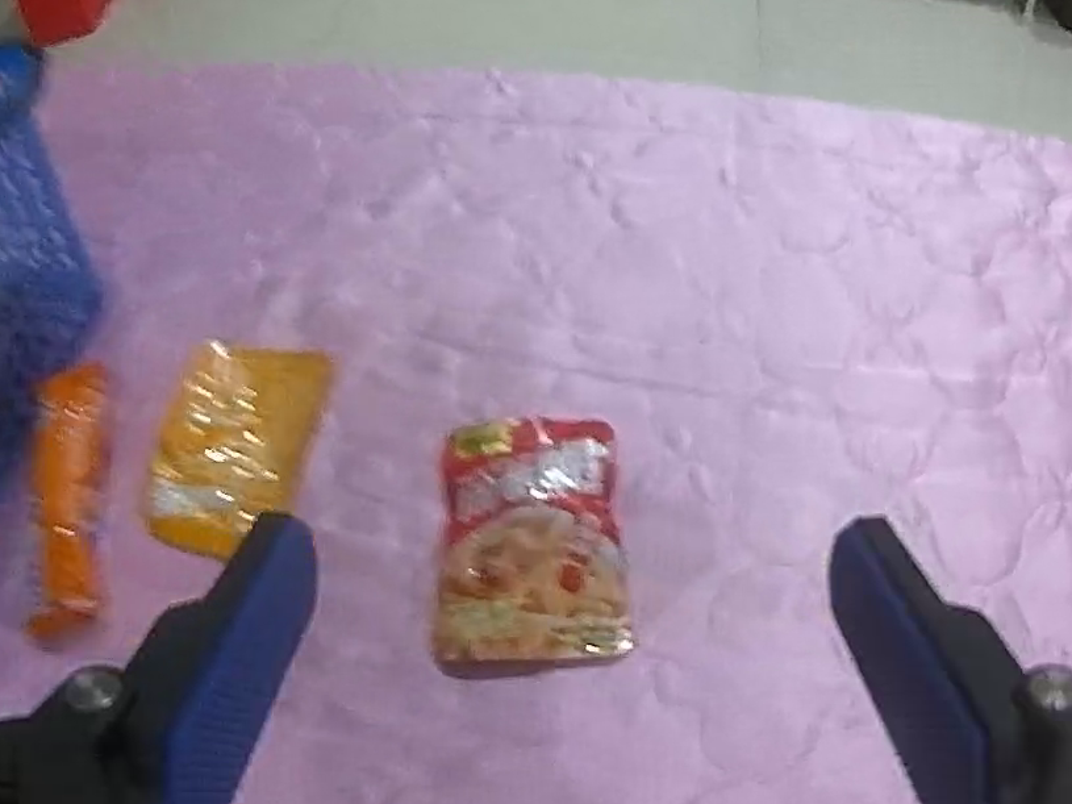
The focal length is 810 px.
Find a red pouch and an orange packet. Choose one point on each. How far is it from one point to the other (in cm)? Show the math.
Red pouch: pixel (536, 542), depth: about 24.8 cm
Orange packet: pixel (70, 502), depth: about 24.1 cm
Gap across the image: about 16.6 cm
Depth gap = 24.8 - 24.1 = 0.7 cm
Straight-line distance = sqrt(gap across the image^2 + depth gap^2) = sqrt(16.6^2 + 0.7^2) = 16.6 cm
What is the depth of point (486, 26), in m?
1.285
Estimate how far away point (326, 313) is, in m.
0.321
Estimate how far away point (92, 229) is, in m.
0.363
